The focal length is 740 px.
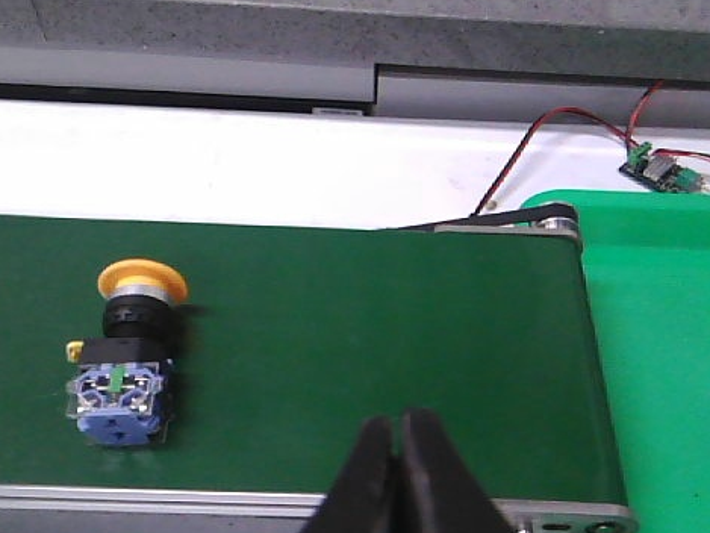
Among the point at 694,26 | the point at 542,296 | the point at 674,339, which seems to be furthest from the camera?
the point at 694,26

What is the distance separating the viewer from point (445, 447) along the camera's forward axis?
96 mm

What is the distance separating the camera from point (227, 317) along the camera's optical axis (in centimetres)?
35.8

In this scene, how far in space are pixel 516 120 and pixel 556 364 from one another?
0.922 feet

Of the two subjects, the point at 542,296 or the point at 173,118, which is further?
the point at 173,118

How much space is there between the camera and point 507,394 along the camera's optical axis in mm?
329

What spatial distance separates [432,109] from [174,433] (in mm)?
343

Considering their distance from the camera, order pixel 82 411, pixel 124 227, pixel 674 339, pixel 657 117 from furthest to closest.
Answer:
pixel 657 117, pixel 674 339, pixel 124 227, pixel 82 411

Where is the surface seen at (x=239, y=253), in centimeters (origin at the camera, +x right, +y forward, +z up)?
(-5.9, 38.4, 0.7)

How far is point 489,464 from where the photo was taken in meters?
0.307

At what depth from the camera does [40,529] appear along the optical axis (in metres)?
0.329

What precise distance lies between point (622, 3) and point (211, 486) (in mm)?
410

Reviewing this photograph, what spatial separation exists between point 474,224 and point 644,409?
135 mm

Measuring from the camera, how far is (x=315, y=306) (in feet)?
1.187

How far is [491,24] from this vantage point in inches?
19.30

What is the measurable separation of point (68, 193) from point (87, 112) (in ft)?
0.280

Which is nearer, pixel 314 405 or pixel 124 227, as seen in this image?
pixel 314 405

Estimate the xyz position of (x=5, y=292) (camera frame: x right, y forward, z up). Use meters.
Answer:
(-0.166, 0.366, -0.013)

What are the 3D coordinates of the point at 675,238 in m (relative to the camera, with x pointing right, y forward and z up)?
(0.206, 0.470, 0.018)

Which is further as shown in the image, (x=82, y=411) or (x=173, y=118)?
(x=173, y=118)

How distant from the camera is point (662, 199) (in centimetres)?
46.4

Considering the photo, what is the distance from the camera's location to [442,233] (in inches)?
15.52

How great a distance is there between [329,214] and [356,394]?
0.191 metres
